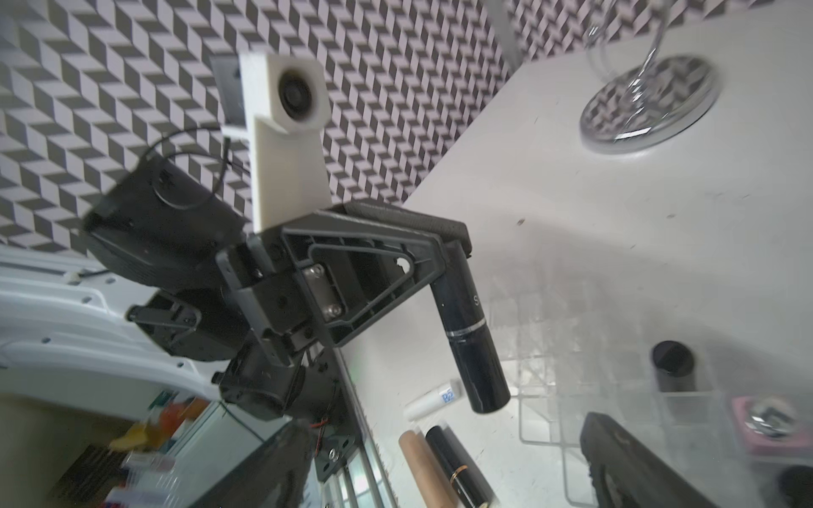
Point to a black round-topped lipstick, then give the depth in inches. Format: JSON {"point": [673, 364], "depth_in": 6.3}
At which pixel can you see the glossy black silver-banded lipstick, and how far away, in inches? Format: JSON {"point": [470, 335], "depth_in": 4.8}
